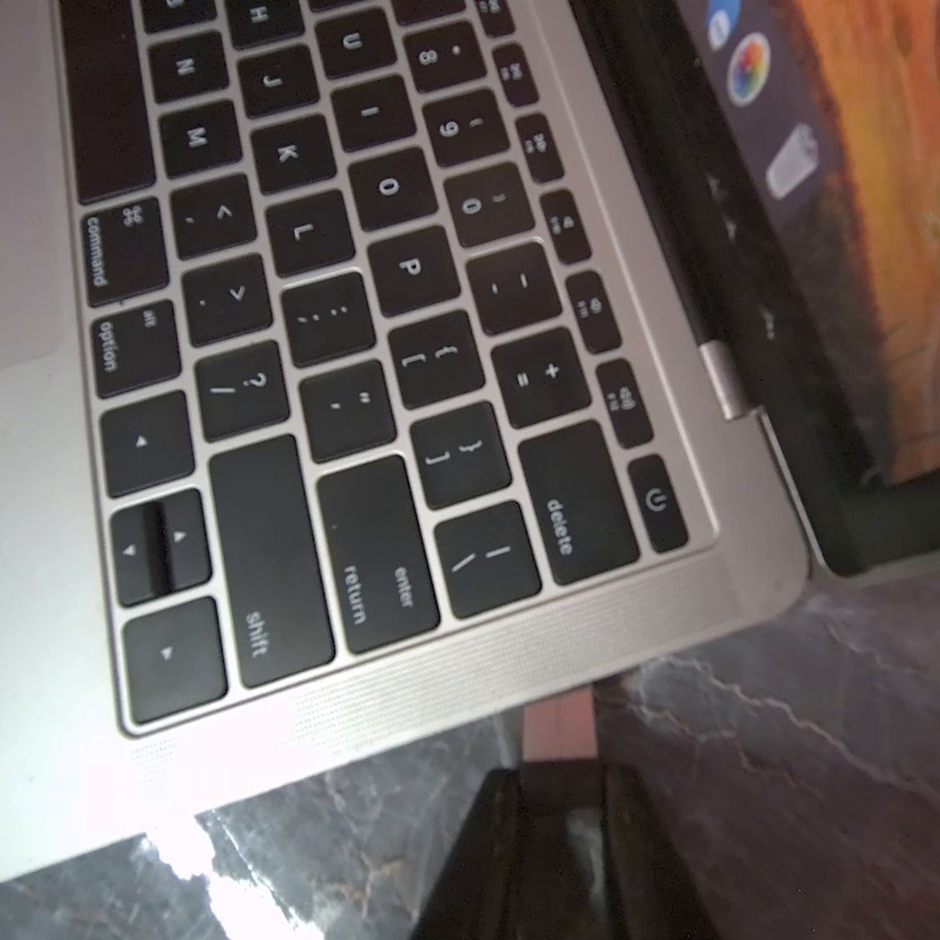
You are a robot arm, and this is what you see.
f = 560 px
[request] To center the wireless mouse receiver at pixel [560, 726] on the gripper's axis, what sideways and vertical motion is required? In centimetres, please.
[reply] 0.1cm right / 1.2cm up.
